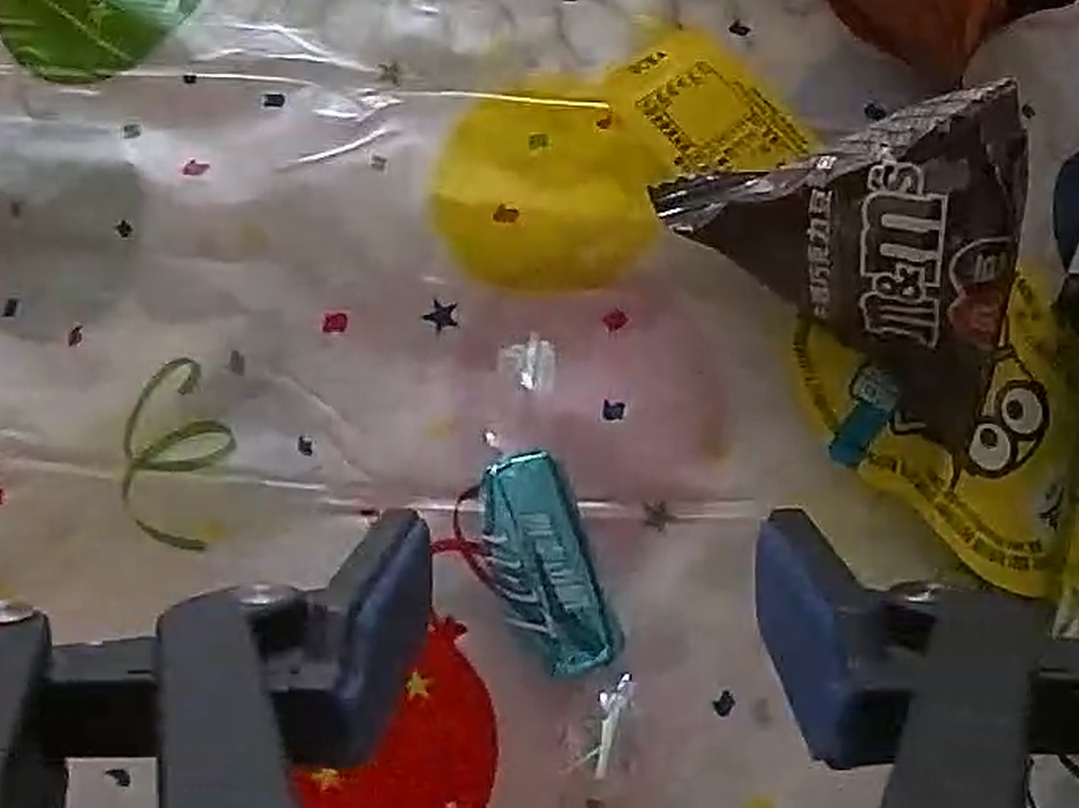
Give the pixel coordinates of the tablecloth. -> (290, 27)
